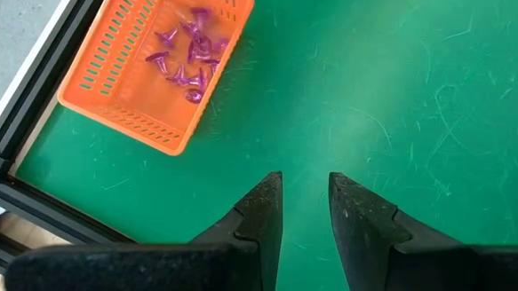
Please say whether the orange basket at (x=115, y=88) lies to the right of the robot's hand. Nope.
Along the direction of approach, how far does the orange basket lie ahead of the tips? I need it in mm. 184 mm.
